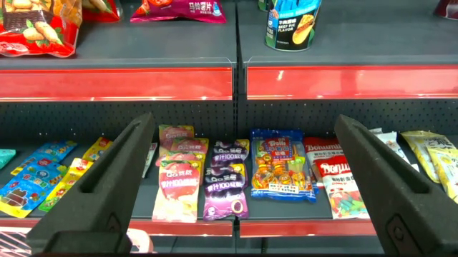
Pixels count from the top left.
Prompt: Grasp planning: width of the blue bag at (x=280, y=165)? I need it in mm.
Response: 156

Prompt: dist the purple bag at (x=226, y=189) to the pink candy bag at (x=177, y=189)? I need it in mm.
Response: 125

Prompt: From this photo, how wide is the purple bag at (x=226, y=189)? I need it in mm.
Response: 117

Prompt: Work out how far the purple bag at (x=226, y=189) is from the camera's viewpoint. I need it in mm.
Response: 604

